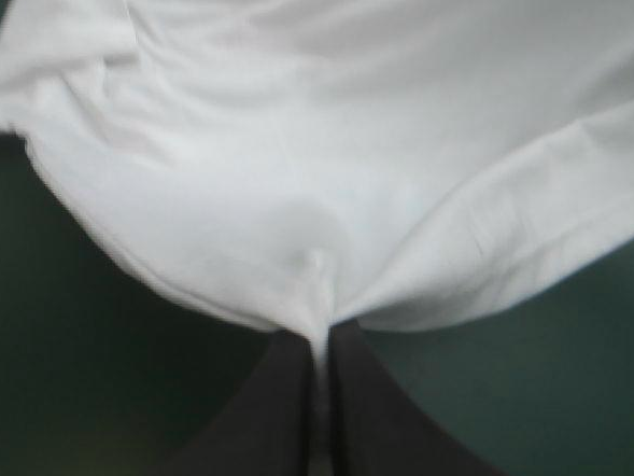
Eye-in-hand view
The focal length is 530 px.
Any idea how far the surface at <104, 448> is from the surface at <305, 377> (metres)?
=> 0.262
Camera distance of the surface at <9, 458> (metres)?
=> 0.304
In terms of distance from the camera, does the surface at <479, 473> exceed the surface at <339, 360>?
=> no
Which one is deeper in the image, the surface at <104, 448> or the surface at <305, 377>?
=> surface at <104, 448>
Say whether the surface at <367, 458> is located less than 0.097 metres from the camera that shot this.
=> yes
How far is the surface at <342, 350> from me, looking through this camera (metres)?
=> 0.099
